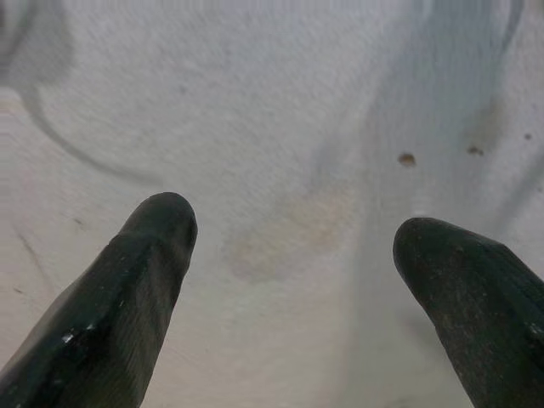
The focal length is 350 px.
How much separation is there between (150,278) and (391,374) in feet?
0.704

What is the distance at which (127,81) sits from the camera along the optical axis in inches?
5.46

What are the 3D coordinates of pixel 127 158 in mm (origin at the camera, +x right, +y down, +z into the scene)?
(-64, -19, 153)

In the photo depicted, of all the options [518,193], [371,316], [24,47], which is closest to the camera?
[24,47]

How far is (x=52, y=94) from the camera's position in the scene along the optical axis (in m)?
0.138

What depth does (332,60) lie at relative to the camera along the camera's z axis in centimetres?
14.4

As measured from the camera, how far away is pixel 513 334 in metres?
0.060

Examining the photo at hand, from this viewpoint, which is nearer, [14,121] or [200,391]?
[14,121]

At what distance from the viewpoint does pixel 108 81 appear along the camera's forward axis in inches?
5.43

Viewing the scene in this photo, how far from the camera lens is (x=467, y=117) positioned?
158mm

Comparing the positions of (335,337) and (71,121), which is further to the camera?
(335,337)

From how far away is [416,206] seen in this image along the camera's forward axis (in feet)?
0.581

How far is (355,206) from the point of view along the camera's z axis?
0.574 ft

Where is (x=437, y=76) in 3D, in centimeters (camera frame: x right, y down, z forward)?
(7.2, -5.5, 14.9)

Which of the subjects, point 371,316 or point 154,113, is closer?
point 154,113

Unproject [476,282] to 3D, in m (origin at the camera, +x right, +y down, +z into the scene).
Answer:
(0.041, 0.016, 0.069)

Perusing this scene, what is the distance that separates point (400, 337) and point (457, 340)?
0.156m

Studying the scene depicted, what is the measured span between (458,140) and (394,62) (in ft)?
0.166

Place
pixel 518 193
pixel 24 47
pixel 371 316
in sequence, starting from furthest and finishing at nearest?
pixel 371 316
pixel 518 193
pixel 24 47

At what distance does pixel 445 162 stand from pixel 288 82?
87mm

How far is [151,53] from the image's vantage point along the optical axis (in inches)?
5.33

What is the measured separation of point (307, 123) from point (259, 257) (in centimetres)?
7.4

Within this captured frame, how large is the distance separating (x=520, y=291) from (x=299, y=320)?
15.5 cm
